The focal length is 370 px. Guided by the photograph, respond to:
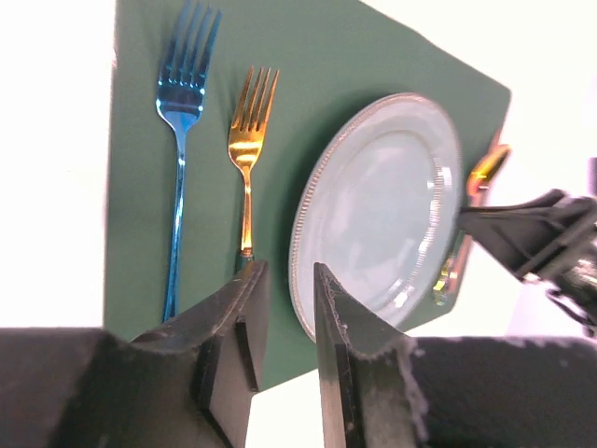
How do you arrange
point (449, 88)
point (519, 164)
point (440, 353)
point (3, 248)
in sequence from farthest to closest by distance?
point (519, 164), point (449, 88), point (3, 248), point (440, 353)

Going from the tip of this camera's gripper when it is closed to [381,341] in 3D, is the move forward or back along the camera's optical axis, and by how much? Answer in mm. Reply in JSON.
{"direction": "back", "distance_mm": 79}

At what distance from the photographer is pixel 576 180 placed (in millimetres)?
684

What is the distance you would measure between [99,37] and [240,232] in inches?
4.97

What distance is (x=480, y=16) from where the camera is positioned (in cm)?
34.8

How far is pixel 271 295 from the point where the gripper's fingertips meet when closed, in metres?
0.13

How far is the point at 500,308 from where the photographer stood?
0.67m

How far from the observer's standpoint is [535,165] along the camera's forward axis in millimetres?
572

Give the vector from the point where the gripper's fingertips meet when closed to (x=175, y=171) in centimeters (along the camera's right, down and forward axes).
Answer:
(-6.4, -4.6, 4.6)

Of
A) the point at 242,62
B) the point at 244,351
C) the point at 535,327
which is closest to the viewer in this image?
the point at 244,351

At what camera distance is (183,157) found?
0.629ft

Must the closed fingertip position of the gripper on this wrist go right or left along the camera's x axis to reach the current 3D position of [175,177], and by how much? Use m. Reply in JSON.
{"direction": "left", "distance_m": 0.064}

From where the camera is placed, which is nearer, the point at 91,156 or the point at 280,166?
the point at 91,156

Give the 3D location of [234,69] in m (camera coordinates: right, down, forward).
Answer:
(-0.038, -0.087, 0.201)

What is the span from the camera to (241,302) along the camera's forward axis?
0.10 metres

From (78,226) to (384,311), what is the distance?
0.28 meters

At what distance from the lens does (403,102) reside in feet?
0.90

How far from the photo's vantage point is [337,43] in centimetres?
24.2

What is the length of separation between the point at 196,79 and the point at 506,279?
2.098 ft

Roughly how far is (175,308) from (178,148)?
0.10 m

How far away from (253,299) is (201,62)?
0.14 m

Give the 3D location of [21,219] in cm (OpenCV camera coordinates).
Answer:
(-12.3, -0.3, 15.8)

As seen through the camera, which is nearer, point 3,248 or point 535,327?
point 3,248

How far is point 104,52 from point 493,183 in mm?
472

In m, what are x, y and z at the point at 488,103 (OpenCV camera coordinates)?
(0.209, -0.140, 0.407)

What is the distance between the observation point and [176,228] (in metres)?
0.20

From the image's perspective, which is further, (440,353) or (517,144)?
(517,144)
